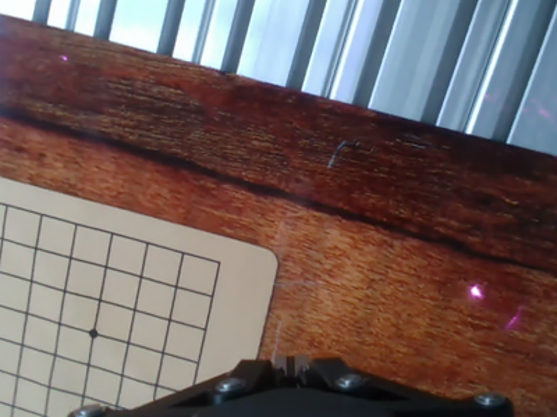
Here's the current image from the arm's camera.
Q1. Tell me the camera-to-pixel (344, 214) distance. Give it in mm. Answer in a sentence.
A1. The camera is separated from pixel (344, 214) by 371mm.

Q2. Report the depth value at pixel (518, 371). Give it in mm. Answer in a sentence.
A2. Pixel (518, 371) sits 369mm from the camera.

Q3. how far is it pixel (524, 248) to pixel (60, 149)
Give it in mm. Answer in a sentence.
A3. The 3D distance between pixel (524, 248) and pixel (60, 149) comes to 285mm.

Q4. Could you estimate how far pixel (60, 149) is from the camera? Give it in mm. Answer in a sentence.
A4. Pixel (60, 149) lies at roughly 397mm from the camera.

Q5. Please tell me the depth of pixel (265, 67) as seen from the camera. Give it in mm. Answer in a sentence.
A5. From where the picture was taken, pixel (265, 67) is about 365mm away.

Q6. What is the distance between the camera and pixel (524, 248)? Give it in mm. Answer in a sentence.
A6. Pixel (524, 248) sits 355mm from the camera.

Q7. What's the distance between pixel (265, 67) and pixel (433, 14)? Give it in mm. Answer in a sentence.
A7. Measured in 3D, the distance from pixel (265, 67) to pixel (433, 14) is 99mm.

